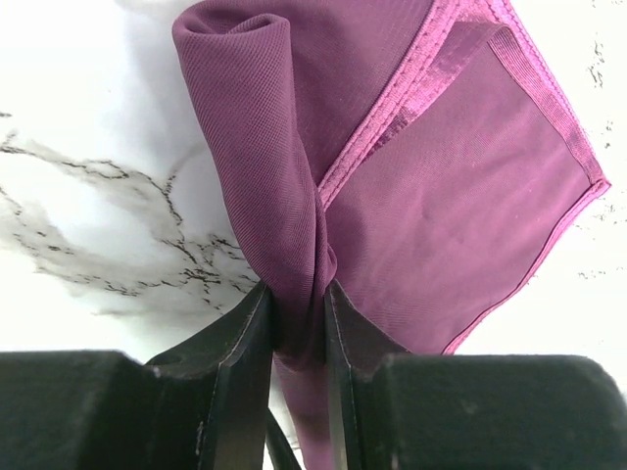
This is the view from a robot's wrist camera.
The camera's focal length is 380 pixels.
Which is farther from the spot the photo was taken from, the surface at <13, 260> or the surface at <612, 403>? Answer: the surface at <13, 260>
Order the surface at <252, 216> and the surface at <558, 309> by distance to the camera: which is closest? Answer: the surface at <252, 216>
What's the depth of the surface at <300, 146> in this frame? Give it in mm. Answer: 121 millimeters
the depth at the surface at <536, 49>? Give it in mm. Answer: 147 millimeters
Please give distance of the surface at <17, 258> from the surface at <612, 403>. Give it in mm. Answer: 134 millimeters
